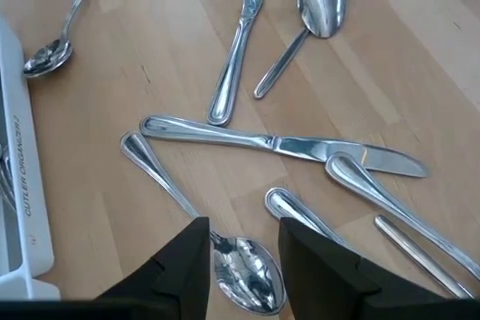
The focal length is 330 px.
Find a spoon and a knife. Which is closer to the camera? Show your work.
Spoon: at (247, 270), depth: about 20.6 cm
Knife: at (160, 126), depth: about 27.3 cm
Comparison: 20.6 < 27.3
Closer: spoon
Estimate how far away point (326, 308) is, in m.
0.07
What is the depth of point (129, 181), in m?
0.26
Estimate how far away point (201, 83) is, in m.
0.28
